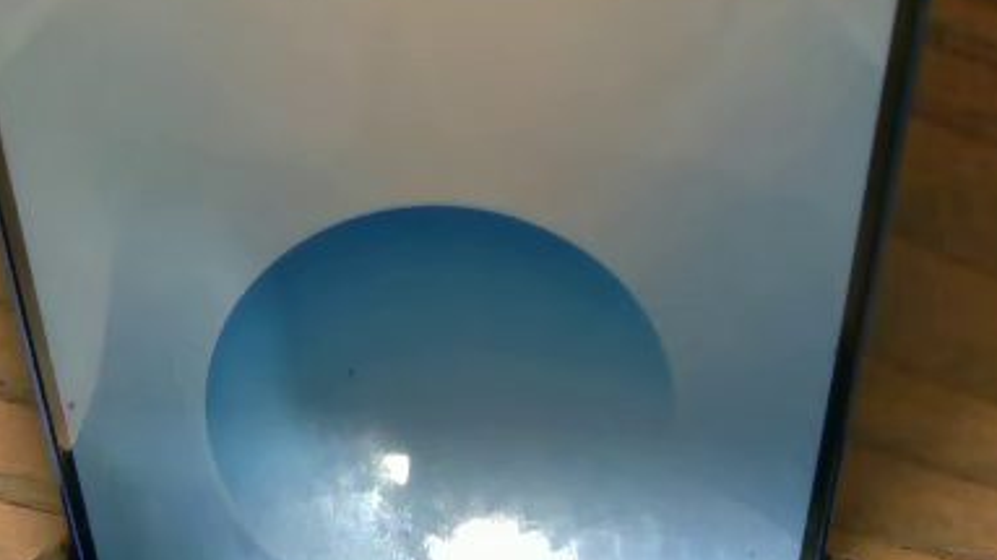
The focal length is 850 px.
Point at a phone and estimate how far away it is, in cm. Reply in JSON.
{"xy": [438, 105], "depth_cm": 6.5}
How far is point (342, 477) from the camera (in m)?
0.077
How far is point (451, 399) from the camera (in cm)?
7.4
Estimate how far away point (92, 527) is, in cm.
8.4
